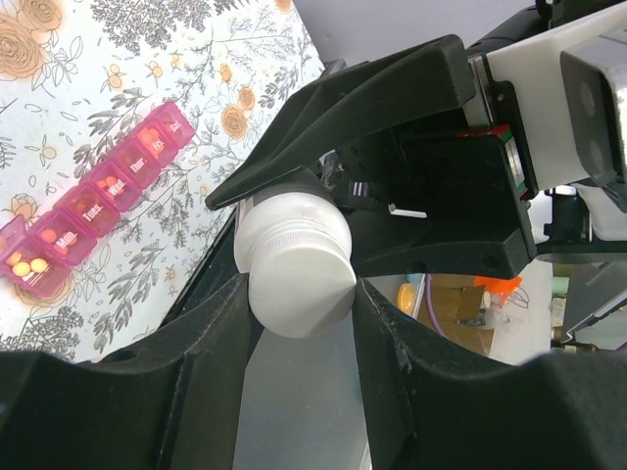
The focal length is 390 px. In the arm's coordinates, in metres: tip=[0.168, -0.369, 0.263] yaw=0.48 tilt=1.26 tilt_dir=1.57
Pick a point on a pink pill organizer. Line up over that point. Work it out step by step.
Pink pill organizer: at (40, 254)
Going straight down, the gripper lands at: (302, 284)
Gap right in the picture ≈ -0.009 m
Gap up in the picture ≈ 0.020 m
Picture right, in the arm's axes = (cos(yaw), sin(yaw)) = (cos(0.48), sin(0.48)) = (0.887, 0.462)
Picture up, in the arm's axes = (-sin(yaw), cos(yaw)) = (-0.462, 0.887)
Move = gap right × picture right + gap up × picture up = -0.009 × (0.887, 0.462) + 0.020 × (-0.462, 0.887) = (-0.017, 0.014) m
Goal = tip + move = (0.168, -0.369) + (-0.017, 0.014) = (0.151, -0.355) m
Distance to move = √((-0.017)² + 0.014²) = 0.022 m
Lined up already (within 0.02 m)? 0.022 ≥ 0.02, so no
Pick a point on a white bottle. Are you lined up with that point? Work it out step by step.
White bottle: at (292, 235)
Going straight down, the gripper lands at: (302, 284)
Gap right in the picture ≈ -0.015 m
Gap up in the picture ≈ 0.017 m
Picture right, in the arm's axes = (cos(yaw), sin(yaw)) = (cos(0.48), sin(0.48)) = (0.887, 0.462)
Picture up, in the arm's axes = (-sin(yaw), cos(yaw)) = (-0.462, 0.887)
Move = gap right × picture right + gap up × picture up = -0.015 × (0.887, 0.462) + 0.017 × (-0.462, 0.887) = (-0.021, 0.008) m
Goal = tip + move = (0.168, -0.369) + (-0.021, 0.008) = (0.147, -0.361) m
Distance to move = √((-0.021)² + 0.008²) = 0.022 m
Lined up (within 0.02 m)? 0.022 ≥ 0.02, so no
